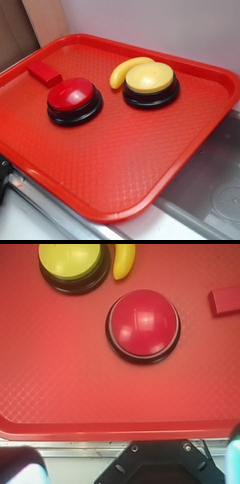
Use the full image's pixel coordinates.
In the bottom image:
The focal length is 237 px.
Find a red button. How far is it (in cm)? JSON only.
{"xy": [143, 325], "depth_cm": 26.6}
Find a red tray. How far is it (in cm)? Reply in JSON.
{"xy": [65, 373], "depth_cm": 29.6}
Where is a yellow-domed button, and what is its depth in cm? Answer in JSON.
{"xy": [72, 255], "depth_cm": 26.7}
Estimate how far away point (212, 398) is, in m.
0.30
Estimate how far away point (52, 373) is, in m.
0.30
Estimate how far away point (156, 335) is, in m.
0.27
